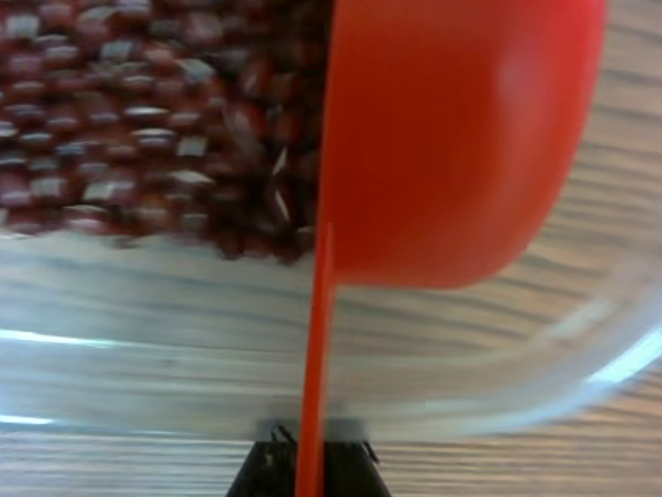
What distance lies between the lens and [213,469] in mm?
175

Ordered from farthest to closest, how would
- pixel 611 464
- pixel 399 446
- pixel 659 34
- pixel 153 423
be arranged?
pixel 611 464 → pixel 399 446 → pixel 153 423 → pixel 659 34

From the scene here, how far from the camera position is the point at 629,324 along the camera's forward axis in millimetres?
181

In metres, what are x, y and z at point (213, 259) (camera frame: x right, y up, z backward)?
(-0.033, -0.003, -0.144)

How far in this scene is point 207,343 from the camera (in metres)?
0.154

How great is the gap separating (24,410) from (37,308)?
1.43 inches

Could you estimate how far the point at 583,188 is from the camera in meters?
0.156

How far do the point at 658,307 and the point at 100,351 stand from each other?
18.5cm

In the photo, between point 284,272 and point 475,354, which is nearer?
point 284,272

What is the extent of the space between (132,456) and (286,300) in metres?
0.075

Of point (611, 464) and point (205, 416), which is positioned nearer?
point (205, 416)

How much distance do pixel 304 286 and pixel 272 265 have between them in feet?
0.039

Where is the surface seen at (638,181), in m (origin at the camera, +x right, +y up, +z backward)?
(0.094, 0.020, -0.158)

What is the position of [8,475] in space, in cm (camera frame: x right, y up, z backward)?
(-10.4, -7.3, -16.1)

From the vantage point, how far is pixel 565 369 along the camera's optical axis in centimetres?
18.5

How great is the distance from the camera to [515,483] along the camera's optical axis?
20.6 centimetres

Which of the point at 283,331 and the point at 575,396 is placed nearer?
the point at 283,331

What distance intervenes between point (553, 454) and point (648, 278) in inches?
3.10

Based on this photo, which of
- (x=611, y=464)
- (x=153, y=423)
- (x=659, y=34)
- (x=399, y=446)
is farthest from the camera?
(x=611, y=464)

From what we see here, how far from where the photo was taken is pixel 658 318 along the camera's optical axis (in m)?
0.183

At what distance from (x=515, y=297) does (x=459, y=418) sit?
5.0cm

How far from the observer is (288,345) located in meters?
0.159

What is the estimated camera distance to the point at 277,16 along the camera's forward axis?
102 millimetres
